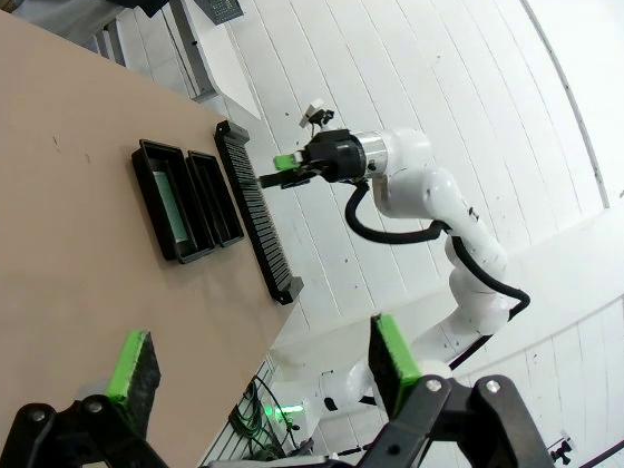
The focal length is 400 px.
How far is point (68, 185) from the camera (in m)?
0.407
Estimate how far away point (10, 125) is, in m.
0.342
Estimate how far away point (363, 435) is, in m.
2.051
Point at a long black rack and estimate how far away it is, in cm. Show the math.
Position in the image: (259, 227)
Opposite edges: (224, 121), (291, 302)
Size in the image = sqrt((291 - 224)**2 + (302 - 121)**2) = 193 px
Physical size ~ 47.6 cm
Depth = focal length * physical size / size in the image = 400 * 47.6 / 193 = 98.7 cm
